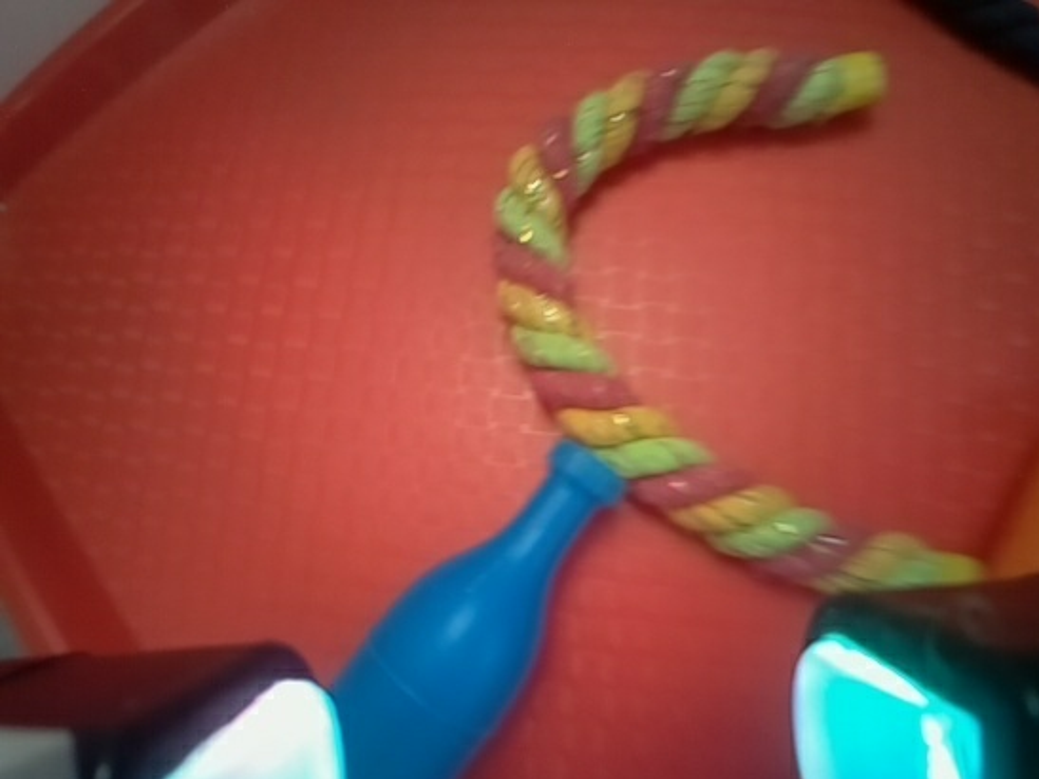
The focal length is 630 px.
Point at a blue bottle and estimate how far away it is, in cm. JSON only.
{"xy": [437, 675], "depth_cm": 12.0}
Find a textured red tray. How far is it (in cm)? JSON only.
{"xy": [268, 409], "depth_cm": 15.9}
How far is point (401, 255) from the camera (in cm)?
16.2
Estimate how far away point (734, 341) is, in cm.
15.4
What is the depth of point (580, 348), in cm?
14.0
